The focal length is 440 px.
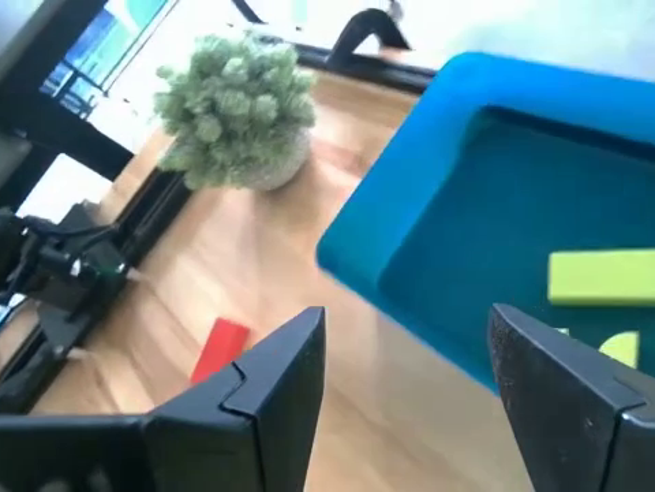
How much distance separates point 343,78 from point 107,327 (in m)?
0.375

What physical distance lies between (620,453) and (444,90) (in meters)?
0.300

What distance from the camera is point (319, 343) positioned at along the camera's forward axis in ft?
0.306

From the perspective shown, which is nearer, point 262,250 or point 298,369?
point 298,369

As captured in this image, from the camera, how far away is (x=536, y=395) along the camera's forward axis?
0.078 m

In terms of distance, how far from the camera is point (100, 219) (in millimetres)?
616

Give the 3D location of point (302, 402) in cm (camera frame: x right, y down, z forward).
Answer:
(-0.4, 2.8, 8.1)

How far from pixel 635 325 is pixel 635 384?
21.6 centimetres

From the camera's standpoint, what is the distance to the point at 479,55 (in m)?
0.301

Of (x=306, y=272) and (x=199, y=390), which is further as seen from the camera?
(x=306, y=272)

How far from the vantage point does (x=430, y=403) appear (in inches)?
11.06

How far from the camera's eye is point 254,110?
0.351 metres

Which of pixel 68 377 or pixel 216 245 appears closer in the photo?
pixel 216 245

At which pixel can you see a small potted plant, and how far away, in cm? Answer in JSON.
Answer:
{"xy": [232, 101], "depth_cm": 34.2}

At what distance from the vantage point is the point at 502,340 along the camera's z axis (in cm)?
9.3

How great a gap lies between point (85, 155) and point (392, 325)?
28.60 inches

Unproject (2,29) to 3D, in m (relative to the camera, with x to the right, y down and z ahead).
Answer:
(-0.520, -0.347, 0.761)

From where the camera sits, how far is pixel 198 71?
1.184ft
